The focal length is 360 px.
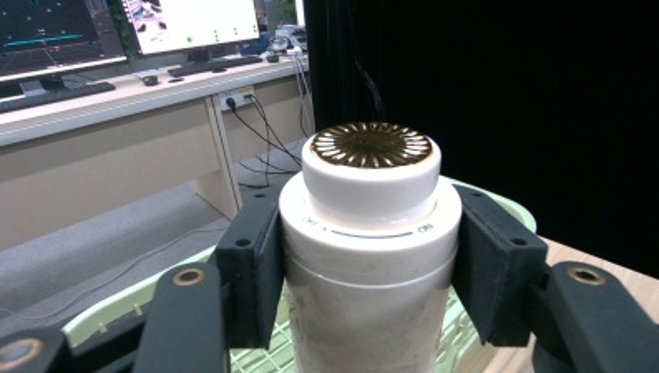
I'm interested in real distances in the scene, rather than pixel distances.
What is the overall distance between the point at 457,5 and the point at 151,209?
6.067ft

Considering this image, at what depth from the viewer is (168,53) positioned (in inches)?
65.74

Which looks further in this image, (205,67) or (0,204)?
(205,67)

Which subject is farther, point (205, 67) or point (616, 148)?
point (205, 67)

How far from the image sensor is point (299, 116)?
184.6cm

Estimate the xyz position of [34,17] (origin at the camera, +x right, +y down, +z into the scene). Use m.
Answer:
(-1.147, -0.658, 1.414)

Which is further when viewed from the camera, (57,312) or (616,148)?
(57,312)

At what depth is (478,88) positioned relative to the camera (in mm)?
1141

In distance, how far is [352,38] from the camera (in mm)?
1404

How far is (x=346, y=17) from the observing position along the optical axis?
135.4cm

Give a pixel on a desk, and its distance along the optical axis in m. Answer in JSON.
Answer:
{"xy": [135, 90], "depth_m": 1.422}

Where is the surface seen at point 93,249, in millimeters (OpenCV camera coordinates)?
(-1154, 310, 1777)

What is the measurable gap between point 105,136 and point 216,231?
688mm

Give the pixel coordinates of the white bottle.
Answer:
[367, 252]

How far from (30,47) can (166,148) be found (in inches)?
25.53

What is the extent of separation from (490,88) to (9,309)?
1983 millimetres

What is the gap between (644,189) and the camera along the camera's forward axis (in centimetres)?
89.2

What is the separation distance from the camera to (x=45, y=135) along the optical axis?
1216mm

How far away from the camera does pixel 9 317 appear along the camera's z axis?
4.662ft
